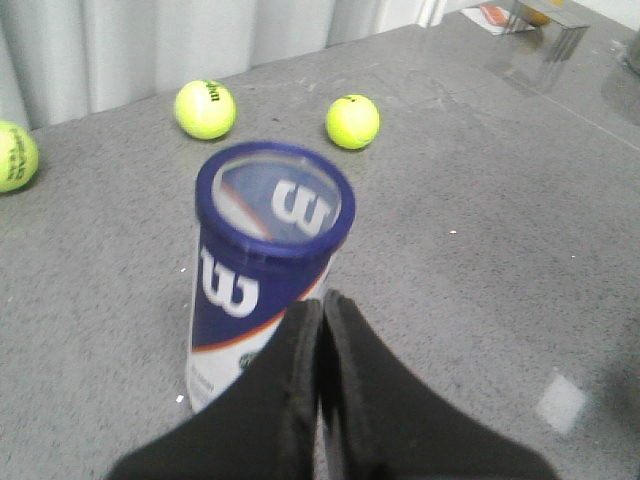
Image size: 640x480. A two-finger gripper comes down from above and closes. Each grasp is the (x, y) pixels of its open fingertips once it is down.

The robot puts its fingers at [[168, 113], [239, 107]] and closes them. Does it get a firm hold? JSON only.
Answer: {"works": true}

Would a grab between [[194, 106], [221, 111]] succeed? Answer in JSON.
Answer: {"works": false, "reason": "too_narrow"}

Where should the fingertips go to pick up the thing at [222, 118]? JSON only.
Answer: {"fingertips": [[166, 112], [244, 111]]}

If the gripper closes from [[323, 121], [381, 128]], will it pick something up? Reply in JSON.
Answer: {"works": true}

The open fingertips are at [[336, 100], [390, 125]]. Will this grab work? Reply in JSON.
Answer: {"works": false, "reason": "slips"}

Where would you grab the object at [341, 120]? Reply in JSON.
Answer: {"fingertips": [[318, 115], [385, 134]]}

